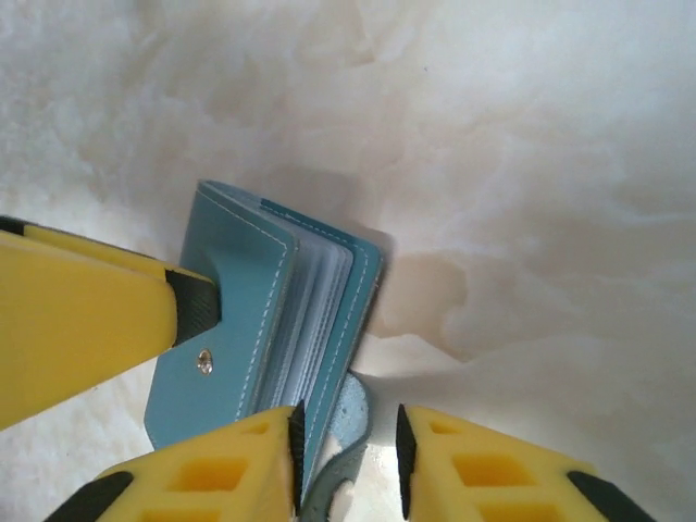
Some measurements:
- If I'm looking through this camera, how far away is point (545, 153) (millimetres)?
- 103 millimetres.
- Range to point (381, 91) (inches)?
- 5.2 inches.
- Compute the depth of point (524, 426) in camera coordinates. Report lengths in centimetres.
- 10.5 centimetres.
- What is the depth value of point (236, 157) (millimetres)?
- 171 millimetres.
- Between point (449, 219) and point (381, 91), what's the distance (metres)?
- 0.047 metres.
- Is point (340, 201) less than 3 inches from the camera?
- No.
